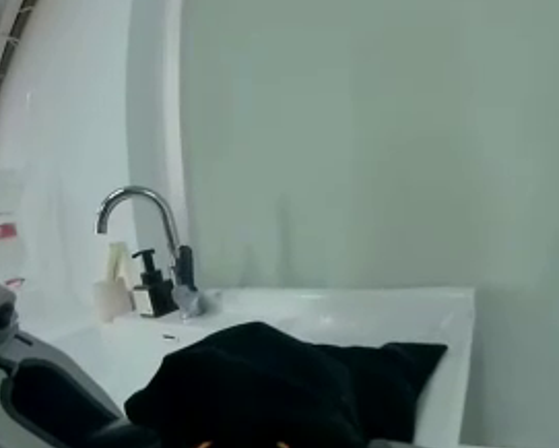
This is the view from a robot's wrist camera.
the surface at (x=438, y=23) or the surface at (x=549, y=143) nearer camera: The surface at (x=549, y=143).
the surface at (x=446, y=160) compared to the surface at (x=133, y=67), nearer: The surface at (x=446, y=160).
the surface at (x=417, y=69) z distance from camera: 51.9 cm.
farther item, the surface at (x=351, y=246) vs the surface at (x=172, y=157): The surface at (x=172, y=157).
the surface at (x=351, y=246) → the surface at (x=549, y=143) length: 40.7 cm.
